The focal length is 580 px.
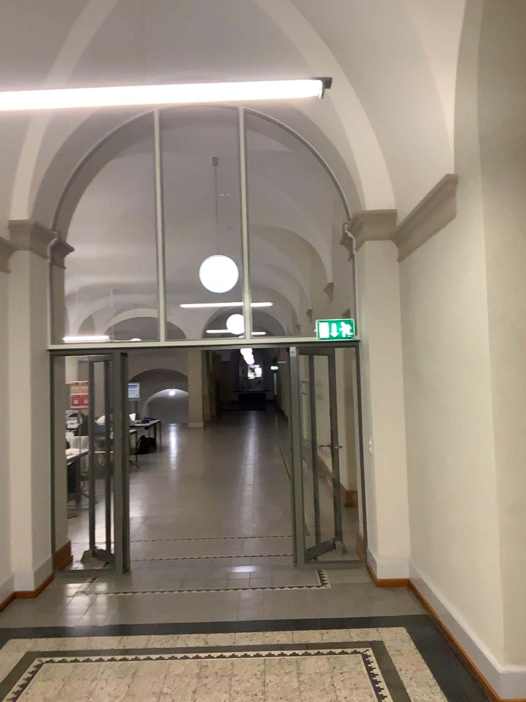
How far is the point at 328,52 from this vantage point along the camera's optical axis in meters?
4.58

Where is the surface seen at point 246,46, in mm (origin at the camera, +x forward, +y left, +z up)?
(4699, 124, 2396)

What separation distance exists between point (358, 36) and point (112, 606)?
183 inches

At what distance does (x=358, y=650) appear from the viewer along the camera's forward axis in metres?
3.79

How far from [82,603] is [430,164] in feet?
14.0

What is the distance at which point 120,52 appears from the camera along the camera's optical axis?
4742mm

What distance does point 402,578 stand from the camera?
16.0 feet

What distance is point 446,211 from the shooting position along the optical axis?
155 inches

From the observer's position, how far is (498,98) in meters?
3.24

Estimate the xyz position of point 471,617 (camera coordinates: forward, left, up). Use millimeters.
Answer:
(3516, -1266, -1653)

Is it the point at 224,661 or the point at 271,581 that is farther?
the point at 271,581

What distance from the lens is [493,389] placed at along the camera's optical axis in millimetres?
3072

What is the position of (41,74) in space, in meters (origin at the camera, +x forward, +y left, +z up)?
(4.74, 1.80, 2.19)

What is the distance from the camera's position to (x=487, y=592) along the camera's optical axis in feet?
10.6

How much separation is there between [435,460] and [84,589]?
10.1 ft

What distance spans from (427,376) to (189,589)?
103 inches

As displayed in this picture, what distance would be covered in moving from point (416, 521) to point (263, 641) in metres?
1.72

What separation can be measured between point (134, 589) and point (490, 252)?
383cm

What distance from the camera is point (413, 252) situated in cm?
483
